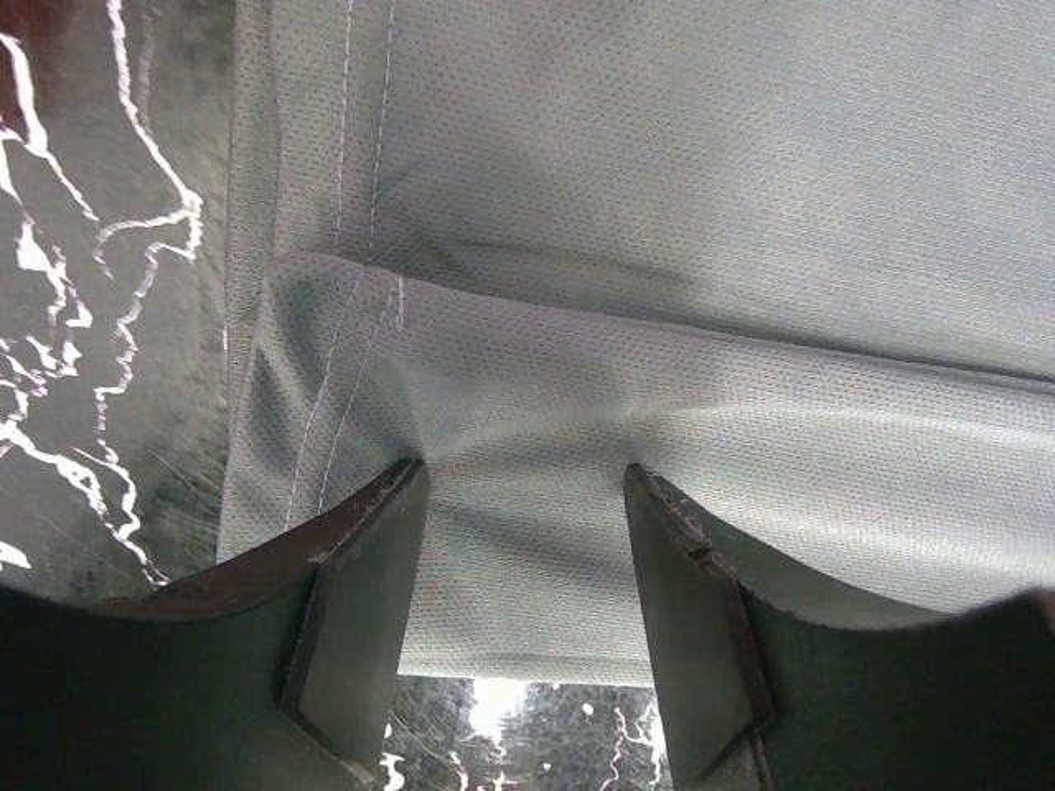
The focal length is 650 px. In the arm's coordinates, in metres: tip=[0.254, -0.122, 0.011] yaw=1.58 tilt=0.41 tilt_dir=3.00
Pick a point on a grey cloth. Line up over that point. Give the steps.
Grey cloth: at (815, 177)
Going straight down, the gripper lands at: (521, 482)
Gap right in the picture: about 0.057 m
Gap up in the picture: about 0.067 m
Picture right, in the arm's axes = (cos(yaw), sin(yaw)) = (cos(1.58), sin(1.58)) = (-0.009, 1.000)
Picture up, in the arm's axes = (-sin(yaw), cos(yaw)) = (-1.000, -0.009)
Move = gap right * picture right + gap up * picture up = 0.057 * (-0.009, 1.000) + 0.067 * (-1.000, -0.009) = (-0.068, 0.056) m
Target = tip + move = (0.254, -0.122) + (-0.068, 0.056) = (0.186, -0.066) m
Distance to move = sqrt((-0.068)^2 + 0.056^2) = 0.088 m
Lined up already (within 0.02 m)? 0.088 >= 0.02, so no
